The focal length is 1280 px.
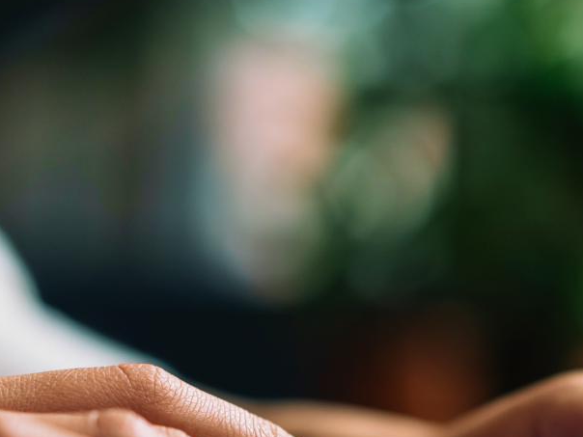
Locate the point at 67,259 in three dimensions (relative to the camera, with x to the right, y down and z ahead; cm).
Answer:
(-32, 6, 189)

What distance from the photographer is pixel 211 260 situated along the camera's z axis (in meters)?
2.00

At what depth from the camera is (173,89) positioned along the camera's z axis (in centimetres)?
196

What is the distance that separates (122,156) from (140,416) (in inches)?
66.3

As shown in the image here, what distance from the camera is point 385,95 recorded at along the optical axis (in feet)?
5.00

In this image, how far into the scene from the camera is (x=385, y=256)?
5.00 feet

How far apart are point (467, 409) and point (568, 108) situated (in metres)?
0.43

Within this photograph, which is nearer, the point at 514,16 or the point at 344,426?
the point at 344,426

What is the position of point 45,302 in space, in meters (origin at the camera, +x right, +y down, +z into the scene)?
(-0.31, 0.11, 1.67)

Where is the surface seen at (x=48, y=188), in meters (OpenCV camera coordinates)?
(-0.35, -0.04, 1.89)

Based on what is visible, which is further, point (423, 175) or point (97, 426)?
point (423, 175)

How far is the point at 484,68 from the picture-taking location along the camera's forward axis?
4.42ft

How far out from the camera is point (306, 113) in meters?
2.03

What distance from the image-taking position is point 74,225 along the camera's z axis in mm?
1915

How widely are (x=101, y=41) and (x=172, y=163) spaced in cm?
23

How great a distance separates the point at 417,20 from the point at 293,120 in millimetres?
520

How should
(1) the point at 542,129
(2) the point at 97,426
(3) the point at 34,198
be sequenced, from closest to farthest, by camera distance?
(2) the point at 97,426 < (1) the point at 542,129 < (3) the point at 34,198

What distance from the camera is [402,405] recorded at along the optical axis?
4.84ft

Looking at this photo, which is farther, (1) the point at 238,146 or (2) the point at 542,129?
(1) the point at 238,146

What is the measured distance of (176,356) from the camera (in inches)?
68.6

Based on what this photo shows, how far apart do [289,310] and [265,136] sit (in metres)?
0.38

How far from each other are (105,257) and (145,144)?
0.60 feet

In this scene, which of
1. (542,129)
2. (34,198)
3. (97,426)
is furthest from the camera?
(34,198)
